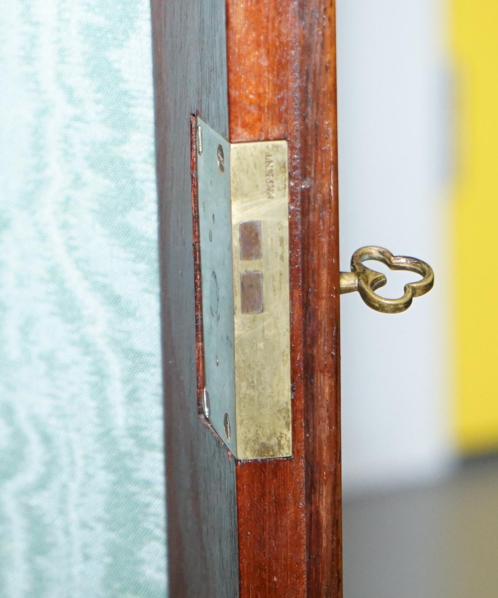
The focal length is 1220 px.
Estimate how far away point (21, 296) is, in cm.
39.3
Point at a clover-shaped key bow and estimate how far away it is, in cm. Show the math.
Location: (379, 279)
Opposite edges: (339, 274), (433, 284)
Apparent span = sqrt((433 - 339)**2 + (284 - 274)**2) = 95 px
Real span ~ 2.3 cm
Depth = focal length * real span / apparent span = 1220 * 2.3 / 95 = 29.5 cm
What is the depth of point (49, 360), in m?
0.40
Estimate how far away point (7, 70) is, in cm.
37.6
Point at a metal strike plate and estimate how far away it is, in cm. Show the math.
Location: (244, 293)
Opposite edges: (237, 145), (254, 458)
Apparent span = sqrt((254 - 237)**2 + (458 - 145)**2) = 313 px
Real span ~ 7.1 cm
Depth = focal length * real span / apparent span = 1220 * 7.1 / 313 = 27.7 cm
